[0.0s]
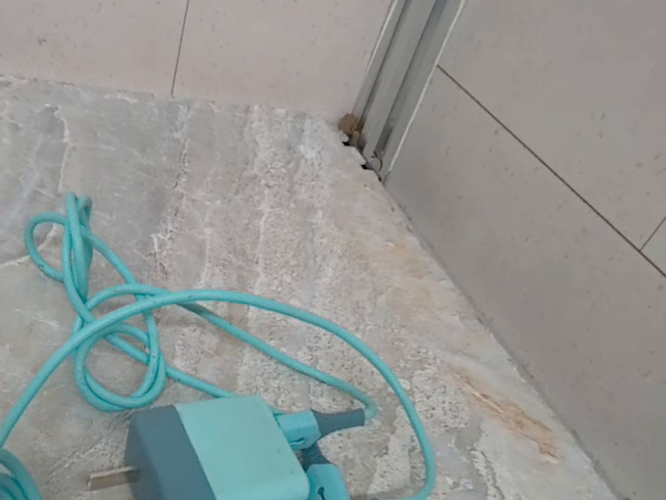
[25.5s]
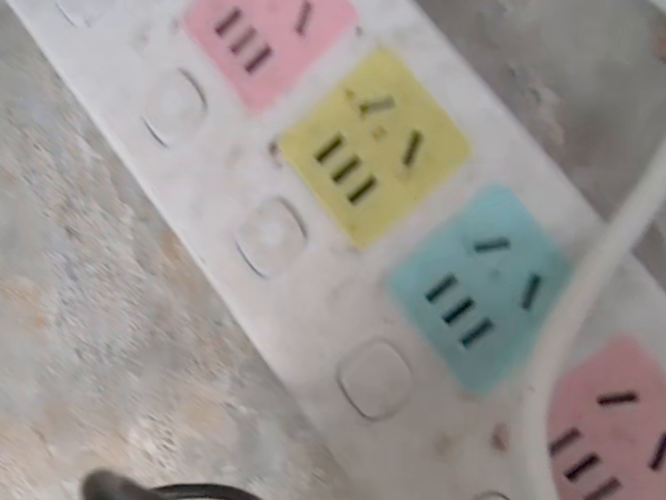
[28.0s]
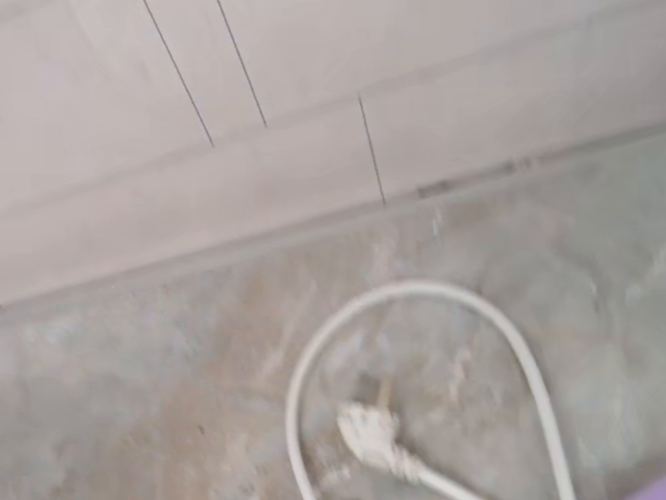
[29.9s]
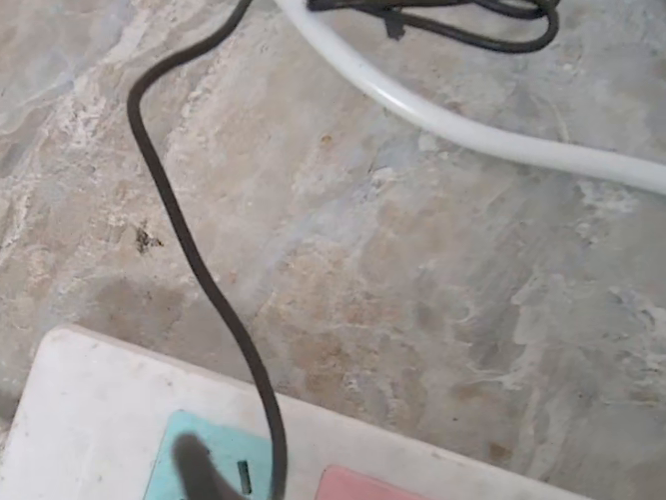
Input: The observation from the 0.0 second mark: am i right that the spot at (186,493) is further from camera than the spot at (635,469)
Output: Nope
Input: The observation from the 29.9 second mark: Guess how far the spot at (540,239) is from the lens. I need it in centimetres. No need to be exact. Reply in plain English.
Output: Somewhere near 21 cm.
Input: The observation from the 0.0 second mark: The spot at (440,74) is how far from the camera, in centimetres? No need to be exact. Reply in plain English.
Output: About 50 cm from the camera.
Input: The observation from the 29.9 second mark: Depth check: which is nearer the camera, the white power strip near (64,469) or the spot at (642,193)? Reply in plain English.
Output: The white power strip near (64,469), by the look of it.
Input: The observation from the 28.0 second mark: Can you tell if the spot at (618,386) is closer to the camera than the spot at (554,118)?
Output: Yep
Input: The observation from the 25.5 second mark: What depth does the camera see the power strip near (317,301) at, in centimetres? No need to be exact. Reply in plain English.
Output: About 17 cm.
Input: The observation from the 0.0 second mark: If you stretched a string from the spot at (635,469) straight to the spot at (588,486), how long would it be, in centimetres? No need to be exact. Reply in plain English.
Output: Close to 9 cm.
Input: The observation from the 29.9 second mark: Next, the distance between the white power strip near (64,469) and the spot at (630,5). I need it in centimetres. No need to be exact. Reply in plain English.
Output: About 21 cm, straight-line.
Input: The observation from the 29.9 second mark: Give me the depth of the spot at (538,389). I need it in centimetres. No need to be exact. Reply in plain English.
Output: 20 cm from the camera.
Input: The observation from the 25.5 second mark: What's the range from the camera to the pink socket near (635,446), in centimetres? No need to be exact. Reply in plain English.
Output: 16 cm.
